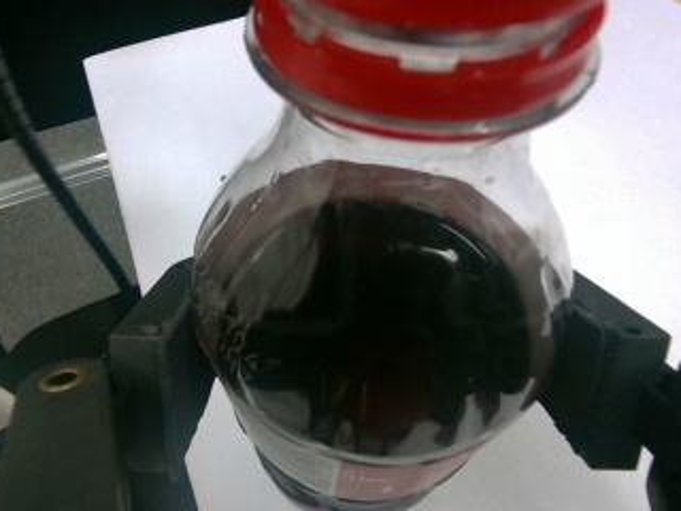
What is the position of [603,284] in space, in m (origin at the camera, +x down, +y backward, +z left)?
(0.015, -0.240, -0.134)

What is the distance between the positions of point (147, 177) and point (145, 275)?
0.260 feet

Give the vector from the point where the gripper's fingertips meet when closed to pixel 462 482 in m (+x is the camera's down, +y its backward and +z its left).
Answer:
(0.084, -0.073, -0.044)

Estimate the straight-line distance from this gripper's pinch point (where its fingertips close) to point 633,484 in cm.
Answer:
15.6

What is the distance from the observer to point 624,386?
7.5 centimetres

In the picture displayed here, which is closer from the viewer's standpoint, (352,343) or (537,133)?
(352,343)

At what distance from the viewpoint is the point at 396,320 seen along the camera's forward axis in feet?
0.22

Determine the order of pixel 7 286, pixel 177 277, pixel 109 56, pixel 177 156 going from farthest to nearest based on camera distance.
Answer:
pixel 7 286 > pixel 109 56 > pixel 177 156 > pixel 177 277

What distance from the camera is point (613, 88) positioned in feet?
1.11

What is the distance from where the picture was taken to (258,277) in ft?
0.23

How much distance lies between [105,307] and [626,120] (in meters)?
0.39

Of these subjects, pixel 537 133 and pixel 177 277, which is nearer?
pixel 177 277

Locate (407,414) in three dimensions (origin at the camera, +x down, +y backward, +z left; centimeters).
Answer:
(2.4, -7.0, -1.0)

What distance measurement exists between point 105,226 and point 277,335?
1099mm

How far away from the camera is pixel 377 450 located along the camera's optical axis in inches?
2.84

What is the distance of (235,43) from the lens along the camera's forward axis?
15.40 inches

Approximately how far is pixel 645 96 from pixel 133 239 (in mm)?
358

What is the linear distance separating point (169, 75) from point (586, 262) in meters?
0.33

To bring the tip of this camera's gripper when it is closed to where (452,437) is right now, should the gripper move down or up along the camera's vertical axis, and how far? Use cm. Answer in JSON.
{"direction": "down", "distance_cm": 2.2}

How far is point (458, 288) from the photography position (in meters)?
0.07

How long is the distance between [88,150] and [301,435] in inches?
51.99

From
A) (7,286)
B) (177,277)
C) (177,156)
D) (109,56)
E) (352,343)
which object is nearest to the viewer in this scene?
(352,343)

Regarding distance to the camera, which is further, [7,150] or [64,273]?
[7,150]

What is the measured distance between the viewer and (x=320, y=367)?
69 millimetres

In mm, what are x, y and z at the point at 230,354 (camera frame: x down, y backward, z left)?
(16, -74, 18)

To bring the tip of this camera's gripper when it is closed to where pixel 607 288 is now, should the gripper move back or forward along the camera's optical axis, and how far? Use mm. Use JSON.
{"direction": "forward", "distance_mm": 126}

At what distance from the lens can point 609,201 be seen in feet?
0.90
